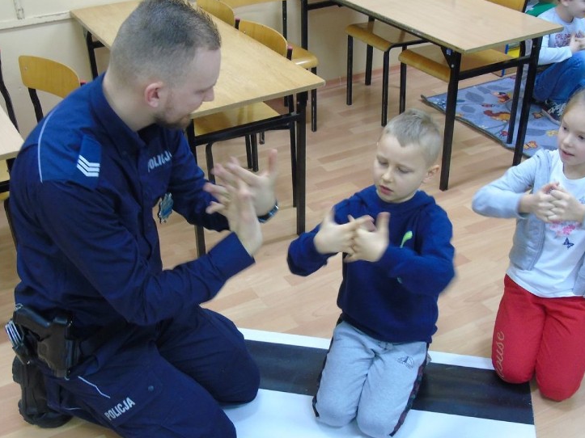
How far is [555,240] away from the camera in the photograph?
187cm

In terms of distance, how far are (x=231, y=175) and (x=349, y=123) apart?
2.35 m

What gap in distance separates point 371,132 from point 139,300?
2.46 metres

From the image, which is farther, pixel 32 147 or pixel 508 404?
pixel 508 404

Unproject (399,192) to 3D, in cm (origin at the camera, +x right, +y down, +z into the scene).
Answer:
(27, -7, 156)

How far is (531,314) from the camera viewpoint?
77.0 inches

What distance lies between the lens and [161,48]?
4.18ft

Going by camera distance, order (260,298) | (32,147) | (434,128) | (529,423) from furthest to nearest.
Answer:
(260,298) > (529,423) > (434,128) > (32,147)

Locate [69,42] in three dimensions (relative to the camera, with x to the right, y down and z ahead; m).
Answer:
(-1.20, -0.95, 3.34)

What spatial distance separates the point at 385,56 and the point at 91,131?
2.42 meters

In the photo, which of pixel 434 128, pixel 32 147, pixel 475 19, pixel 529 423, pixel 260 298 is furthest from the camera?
pixel 475 19

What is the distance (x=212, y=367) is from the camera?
1.86m

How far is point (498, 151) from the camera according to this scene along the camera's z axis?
11.2ft

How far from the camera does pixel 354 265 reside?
5.59ft

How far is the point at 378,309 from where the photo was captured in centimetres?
173

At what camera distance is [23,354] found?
161 cm

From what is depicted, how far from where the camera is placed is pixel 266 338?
221cm

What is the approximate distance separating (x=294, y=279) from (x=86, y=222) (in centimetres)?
130

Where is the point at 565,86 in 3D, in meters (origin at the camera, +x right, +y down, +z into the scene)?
(1.57, -0.76, 3.62)

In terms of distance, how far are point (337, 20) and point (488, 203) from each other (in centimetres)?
259

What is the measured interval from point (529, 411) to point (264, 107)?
63.3 inches

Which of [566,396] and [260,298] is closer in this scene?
[566,396]
